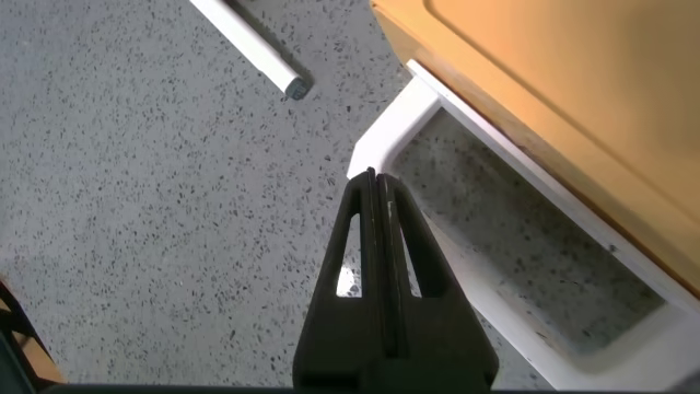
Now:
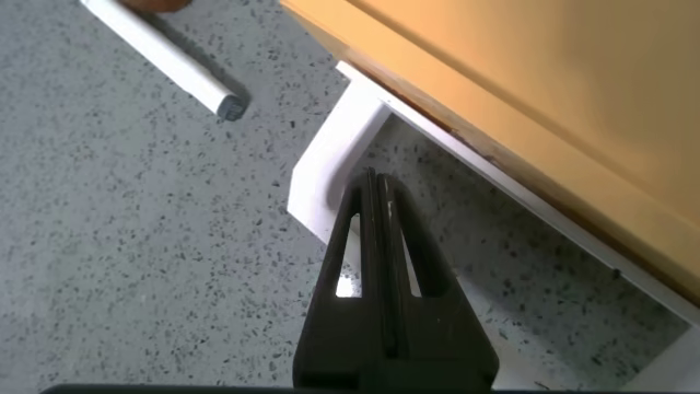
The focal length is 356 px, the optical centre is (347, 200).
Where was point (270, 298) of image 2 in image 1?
[310, 256]
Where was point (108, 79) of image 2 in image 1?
[186, 52]
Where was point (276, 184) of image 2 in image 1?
[327, 158]
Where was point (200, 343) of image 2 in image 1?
[242, 289]
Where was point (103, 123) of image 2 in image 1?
[177, 89]
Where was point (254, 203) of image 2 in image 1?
[306, 172]
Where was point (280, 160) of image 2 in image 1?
[334, 138]
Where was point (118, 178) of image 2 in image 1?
[185, 139]
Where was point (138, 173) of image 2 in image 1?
[203, 136]
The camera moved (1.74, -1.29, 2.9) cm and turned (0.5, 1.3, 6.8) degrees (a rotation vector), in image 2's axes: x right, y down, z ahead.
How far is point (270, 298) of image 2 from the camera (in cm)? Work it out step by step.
In image 1: (310, 256)
Lens distortion: small
With the camera's turn undone = (310, 256) rotated by (-0.5, -1.3, -6.8) degrees = (309, 264)
Disparity in x = 309 - 270 = 39 px
Pixels from centre = 309 - 347 = -38 px
Depth = (focal length · move right - pixels from centre · move ahead) / disparity = (356 · 1.74 - (-38) · 2.9) / 39 = (619.44 - (-110.2)) / 39 = 729.64 / 39 = 18.7 cm
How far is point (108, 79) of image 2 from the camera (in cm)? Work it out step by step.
In image 1: (186, 52)
Lens distortion: small
With the camera's turn undone = (186, 52) rotated by (-0.5, -1.3, -6.8) degrees = (160, 75)
Disparity in x = 160 - 108 = 52 px
Pixels from centre = 160 - 347 = -187 px
Depth = (focal length · move right - pixels from centre · move ahead) / disparity = (356 · 1.74 - (-187) · 2.9) / 52 = (619.44 - (-542.3)) / 52 = 1161.74 / 52 = 22.3 cm
